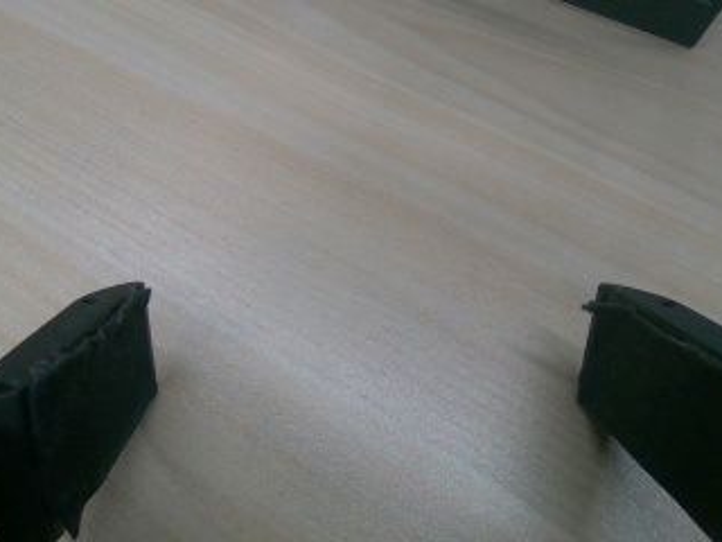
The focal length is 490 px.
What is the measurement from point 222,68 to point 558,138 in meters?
0.10

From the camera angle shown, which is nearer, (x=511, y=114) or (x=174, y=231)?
(x=174, y=231)

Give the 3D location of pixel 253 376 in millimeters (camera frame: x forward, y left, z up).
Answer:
(102, 23, -22)

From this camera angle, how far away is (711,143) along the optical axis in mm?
140

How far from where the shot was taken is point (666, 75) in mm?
152

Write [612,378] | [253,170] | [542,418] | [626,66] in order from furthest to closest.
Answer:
[626,66]
[253,170]
[542,418]
[612,378]

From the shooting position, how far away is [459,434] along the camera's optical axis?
10.0 cm

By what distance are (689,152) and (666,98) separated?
0.02m

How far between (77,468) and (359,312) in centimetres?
6.4

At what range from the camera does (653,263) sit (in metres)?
0.12

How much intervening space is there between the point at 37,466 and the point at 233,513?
4.5 cm

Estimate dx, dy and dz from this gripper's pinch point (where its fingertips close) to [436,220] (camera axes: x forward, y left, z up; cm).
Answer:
(1.0, -1.9, 1.9)

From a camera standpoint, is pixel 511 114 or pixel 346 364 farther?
pixel 511 114

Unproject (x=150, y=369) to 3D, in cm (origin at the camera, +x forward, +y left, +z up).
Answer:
(8.9, 4.0, -1.8)

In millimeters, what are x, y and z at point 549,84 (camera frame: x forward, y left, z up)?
(147, -54, 54)

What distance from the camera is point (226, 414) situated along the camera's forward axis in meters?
0.10

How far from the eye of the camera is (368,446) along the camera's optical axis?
0.320ft

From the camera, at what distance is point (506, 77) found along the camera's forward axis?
0.15 m

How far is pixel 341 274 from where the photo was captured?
11.4 cm

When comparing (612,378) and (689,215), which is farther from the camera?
(689,215)

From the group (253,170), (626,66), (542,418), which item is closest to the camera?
(542,418)

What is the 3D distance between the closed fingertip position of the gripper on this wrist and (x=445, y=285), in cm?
2.0

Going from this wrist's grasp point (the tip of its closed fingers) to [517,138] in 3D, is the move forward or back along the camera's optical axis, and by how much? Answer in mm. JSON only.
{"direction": "forward", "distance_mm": 24}

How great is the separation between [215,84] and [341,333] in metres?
0.08

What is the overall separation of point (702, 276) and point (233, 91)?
0.13 m

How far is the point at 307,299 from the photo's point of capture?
0.363ft

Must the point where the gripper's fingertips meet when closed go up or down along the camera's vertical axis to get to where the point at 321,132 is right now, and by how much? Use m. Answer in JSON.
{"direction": "up", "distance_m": 0.044}
